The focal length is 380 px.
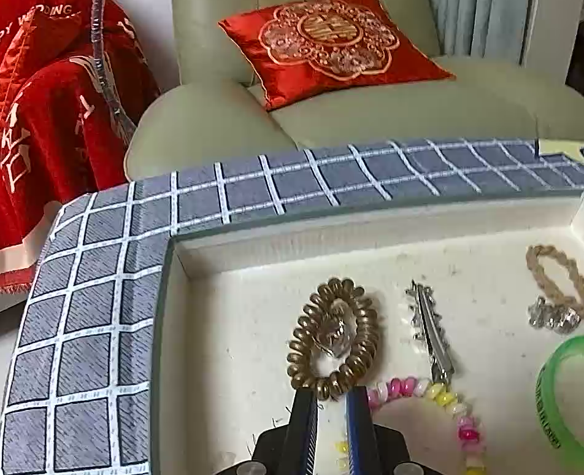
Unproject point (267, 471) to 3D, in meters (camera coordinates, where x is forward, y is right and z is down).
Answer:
(0.068, -0.006, 0.048)

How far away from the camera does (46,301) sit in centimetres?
21.9

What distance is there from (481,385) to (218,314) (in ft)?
0.46

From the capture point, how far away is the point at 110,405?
0.16m

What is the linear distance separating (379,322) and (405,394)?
0.04 m

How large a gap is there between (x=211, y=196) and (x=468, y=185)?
0.21 meters

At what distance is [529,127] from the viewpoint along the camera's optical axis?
0.60 m

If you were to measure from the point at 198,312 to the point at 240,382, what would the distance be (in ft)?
0.17

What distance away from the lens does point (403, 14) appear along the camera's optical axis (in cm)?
97.3

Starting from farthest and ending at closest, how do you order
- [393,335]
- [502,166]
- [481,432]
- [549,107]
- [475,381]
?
1. [549,107]
2. [502,166]
3. [393,335]
4. [475,381]
5. [481,432]

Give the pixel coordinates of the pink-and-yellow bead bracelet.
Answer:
(459, 422)

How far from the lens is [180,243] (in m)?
0.21

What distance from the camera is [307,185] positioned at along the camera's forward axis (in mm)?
299

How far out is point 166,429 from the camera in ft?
0.43

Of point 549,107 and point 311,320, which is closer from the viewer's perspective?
point 311,320

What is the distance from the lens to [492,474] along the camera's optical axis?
11.9cm

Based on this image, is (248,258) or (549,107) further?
(549,107)

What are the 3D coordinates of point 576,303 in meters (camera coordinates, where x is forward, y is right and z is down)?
(0.176, 0.168, 0.033)
